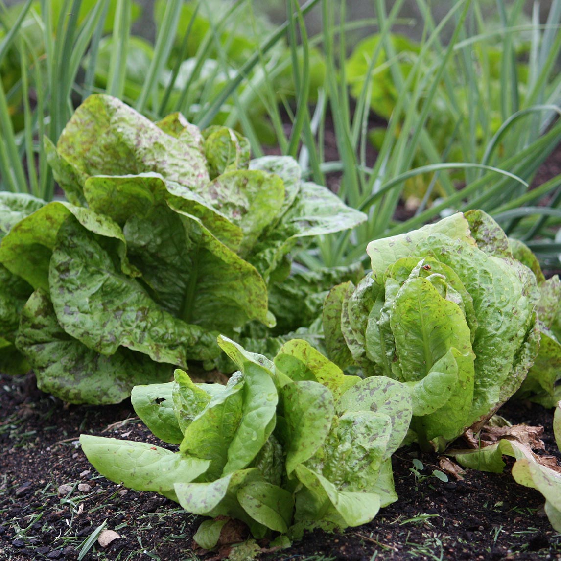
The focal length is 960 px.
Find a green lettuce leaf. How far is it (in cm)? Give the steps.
Pixel: (114, 305)
Opposite edges: (52, 258), (207, 359)
Size in the image = sqrt((207 - 52)^2 + (359 - 258)^2) = 185 px
True size ≈ 15.6 cm
Depth = focal length * true size / size in the image = 960 * 15.6 / 185 = 81.0 cm
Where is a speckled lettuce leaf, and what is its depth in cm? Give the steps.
Pixel: (490, 307)
Opposite edges: (434, 225), (522, 380)
Size in the image = sqrt((522 - 434)^2 + (380 - 225)^2) = 178 px
True size ≈ 13.1 cm
Depth = focal length * true size / size in the image = 960 * 13.1 / 178 = 70.7 cm
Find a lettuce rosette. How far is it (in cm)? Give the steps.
Pixel: (266, 444)
Opposite edges: (84, 451), (403, 437)
Size in the image = sqrt((403 - 84)^2 + (451 - 437)^2) = 319 px
True size ≈ 20.9 cm
Depth = focal length * true size / size in the image = 960 * 20.9 / 319 = 62.9 cm
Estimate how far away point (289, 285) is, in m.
0.942
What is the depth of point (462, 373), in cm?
67.1
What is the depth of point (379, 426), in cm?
63.1
